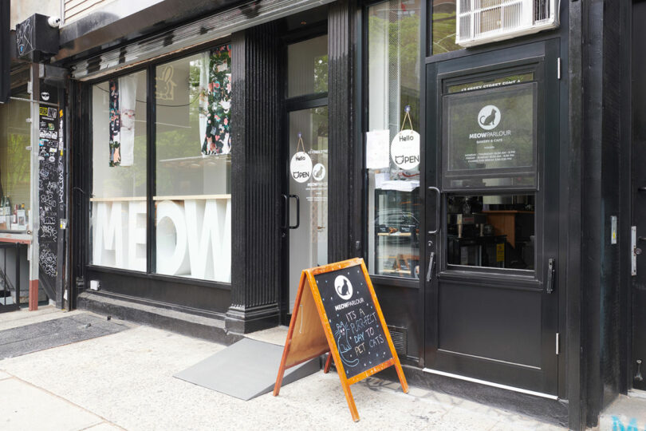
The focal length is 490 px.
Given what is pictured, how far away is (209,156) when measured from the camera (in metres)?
6.12

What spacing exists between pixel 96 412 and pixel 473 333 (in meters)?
2.96

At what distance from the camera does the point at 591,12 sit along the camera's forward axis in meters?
3.29

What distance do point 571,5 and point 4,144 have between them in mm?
10627

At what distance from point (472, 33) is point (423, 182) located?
1.19 m

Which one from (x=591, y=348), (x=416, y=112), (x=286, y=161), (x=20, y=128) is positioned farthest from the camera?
(x=20, y=128)

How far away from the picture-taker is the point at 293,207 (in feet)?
19.2

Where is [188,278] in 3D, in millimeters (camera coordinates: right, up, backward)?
(-1689, -797, -6137)

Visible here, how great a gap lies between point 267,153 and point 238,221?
844 millimetres

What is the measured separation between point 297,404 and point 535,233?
222 cm

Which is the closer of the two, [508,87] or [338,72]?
[508,87]

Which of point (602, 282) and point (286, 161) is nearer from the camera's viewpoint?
point (602, 282)

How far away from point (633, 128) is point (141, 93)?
6.01 m

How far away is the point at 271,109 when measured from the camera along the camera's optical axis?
5.62 metres

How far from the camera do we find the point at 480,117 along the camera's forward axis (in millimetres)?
3740

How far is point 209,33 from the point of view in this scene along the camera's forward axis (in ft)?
18.4

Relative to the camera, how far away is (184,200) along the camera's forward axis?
20.8 ft

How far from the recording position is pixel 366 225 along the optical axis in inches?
178

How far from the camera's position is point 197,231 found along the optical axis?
622 centimetres

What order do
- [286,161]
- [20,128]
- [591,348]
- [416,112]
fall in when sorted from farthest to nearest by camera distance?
[20,128] > [286,161] > [416,112] > [591,348]

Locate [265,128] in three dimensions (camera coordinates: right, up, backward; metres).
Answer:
(-0.66, 0.98, -5.55)

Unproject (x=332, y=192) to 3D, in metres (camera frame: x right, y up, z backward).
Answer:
(0.09, 0.21, -4.60)

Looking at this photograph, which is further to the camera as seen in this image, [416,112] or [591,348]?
[416,112]
